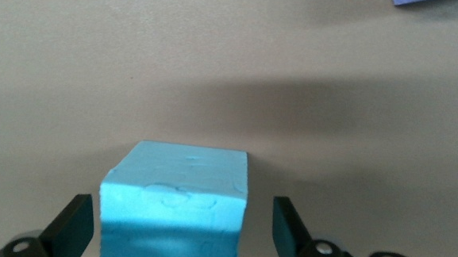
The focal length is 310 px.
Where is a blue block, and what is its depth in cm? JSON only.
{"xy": [173, 199], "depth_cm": 12.9}
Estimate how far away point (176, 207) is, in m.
0.129
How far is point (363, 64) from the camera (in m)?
0.170
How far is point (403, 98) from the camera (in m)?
0.168
